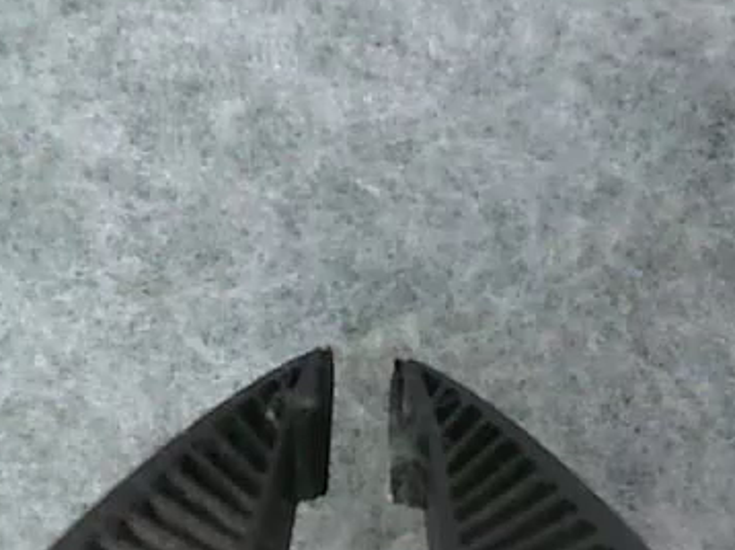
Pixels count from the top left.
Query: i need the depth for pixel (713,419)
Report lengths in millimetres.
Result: 146
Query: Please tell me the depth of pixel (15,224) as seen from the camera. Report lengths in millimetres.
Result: 154
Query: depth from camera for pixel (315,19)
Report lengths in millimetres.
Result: 151
